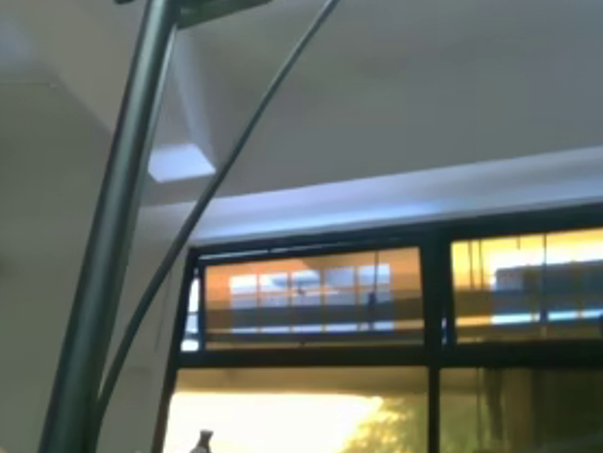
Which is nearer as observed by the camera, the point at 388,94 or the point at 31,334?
the point at 388,94

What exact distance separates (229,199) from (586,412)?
1702 mm

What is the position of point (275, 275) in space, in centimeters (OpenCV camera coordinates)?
(-14.4, 24.6, 355.9)

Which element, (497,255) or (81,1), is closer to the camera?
(81,1)

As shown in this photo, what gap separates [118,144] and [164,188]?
3.22 m

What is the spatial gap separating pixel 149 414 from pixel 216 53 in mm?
1710

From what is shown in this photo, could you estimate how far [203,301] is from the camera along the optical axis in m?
3.62

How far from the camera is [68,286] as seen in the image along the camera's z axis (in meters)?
3.81

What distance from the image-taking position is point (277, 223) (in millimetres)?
3470

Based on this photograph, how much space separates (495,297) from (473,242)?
0.28 m

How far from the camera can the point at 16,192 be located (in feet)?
12.81

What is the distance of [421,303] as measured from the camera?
10.695 ft

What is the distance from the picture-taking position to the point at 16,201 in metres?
3.87

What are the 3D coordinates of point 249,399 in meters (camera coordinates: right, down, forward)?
(-0.252, 0.806, 3.280)

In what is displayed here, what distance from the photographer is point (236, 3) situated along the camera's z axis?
41.4 centimetres

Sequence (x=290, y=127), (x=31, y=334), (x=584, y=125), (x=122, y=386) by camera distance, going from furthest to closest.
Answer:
(x=31, y=334) > (x=122, y=386) > (x=290, y=127) > (x=584, y=125)

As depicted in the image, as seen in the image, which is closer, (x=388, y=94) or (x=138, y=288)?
(x=388, y=94)

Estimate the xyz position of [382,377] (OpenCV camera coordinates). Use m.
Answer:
(0.334, 0.657, 3.140)

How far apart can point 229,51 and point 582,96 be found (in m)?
1.36

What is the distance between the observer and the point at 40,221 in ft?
12.29

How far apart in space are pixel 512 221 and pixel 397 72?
85.1 cm

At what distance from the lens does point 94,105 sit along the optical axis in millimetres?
2786

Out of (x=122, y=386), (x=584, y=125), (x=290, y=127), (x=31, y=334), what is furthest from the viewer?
(x=31, y=334)
